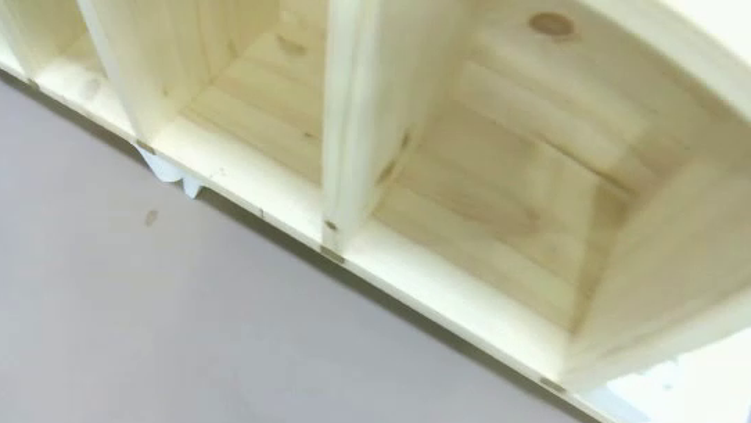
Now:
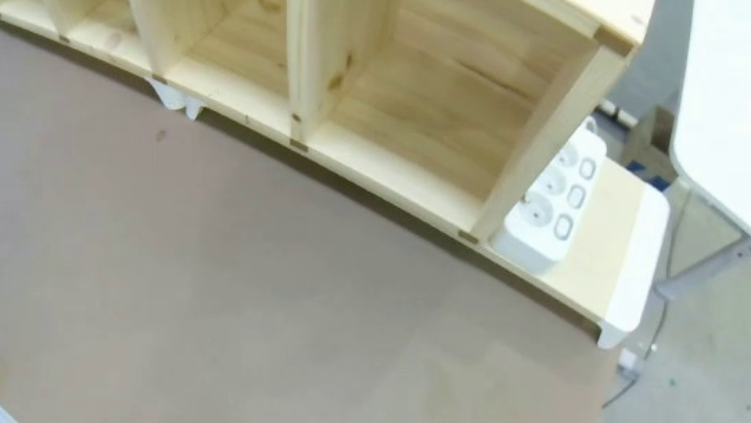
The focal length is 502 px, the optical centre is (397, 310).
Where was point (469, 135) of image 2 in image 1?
[555, 242]
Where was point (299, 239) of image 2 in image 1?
[331, 372]
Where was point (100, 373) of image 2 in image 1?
out of view
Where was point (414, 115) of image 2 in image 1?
[487, 213]
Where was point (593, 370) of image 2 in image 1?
out of view
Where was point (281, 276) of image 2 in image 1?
out of view
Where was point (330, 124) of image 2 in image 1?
[374, 224]
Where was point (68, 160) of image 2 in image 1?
[38, 243]
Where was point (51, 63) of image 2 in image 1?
[25, 108]
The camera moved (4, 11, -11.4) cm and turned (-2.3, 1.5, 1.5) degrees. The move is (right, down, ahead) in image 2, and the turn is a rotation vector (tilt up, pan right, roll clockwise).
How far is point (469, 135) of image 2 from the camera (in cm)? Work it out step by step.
Match in image 1: (555, 242)
Lens distortion: too large to triangulate
Estimated depth ≈ 49.9 cm
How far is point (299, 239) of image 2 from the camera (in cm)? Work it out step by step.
Match in image 1: (331, 372)
Lens distortion: small
Corrected for the turn = (331, 372) rotated by (2.3, -1.5, -1.5) degrees = (319, 354)
Shift in y = 354 - 239 = 115 px
Pixels from centre = 354 - 310 = 44 px
Depth = (focal length × move down - pixels from centre × move ahead) / shift = (502 × 11 - 44 × (-11.4)) / 115 = (5522 - (-501.6)) / 115 = 6023.6 / 115 = 52.4 cm
